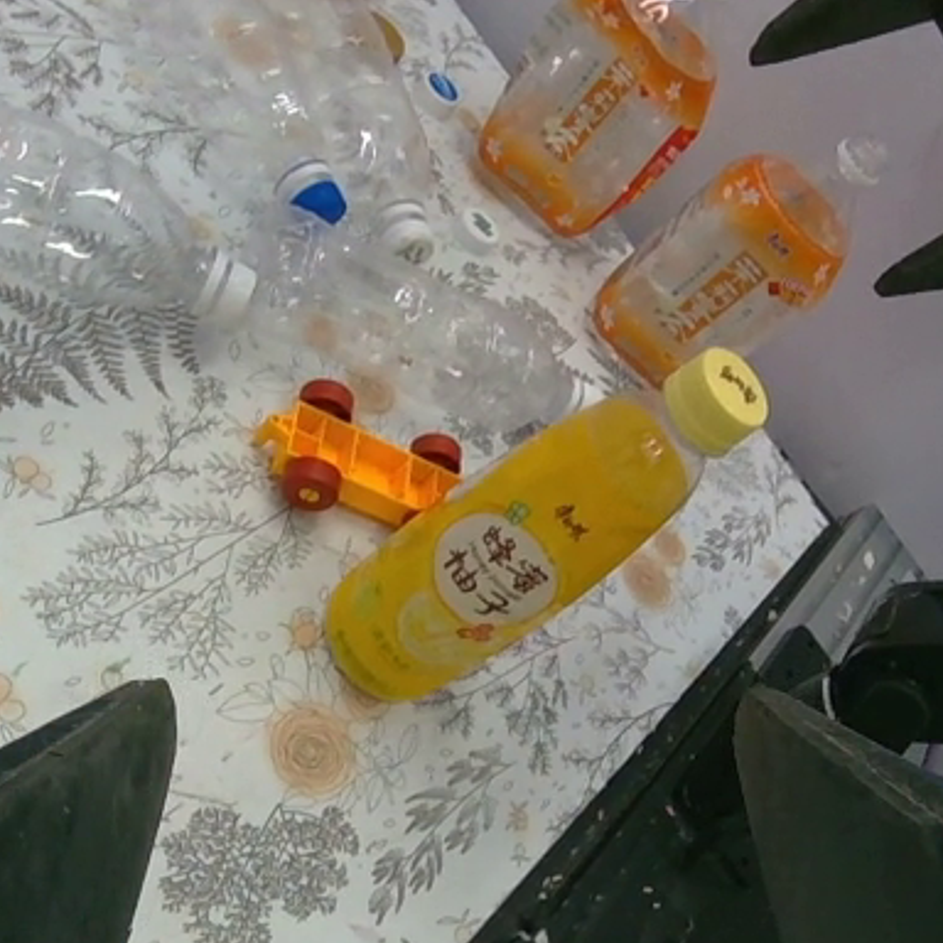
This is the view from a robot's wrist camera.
Question: Measure the sideways offset of the white cap near [229, 286] from the jaws.
Options: left: 10.6cm | right: 10.6cm
Answer: left: 10.6cm

Question: Distance the end effector must still advance to draw even with the white cap near [229, 286]?
Options: 29.8cm | 58.8cm
Answer: 29.8cm

Question: What is the distance that the fingertips are from the yellow bottle near [524, 539]?
Options: 12.0cm | 19.8cm
Answer: 19.8cm

Question: In this wrist-cam shot, is the toy car right of the fingers?
Options: No | Yes
Answer: No

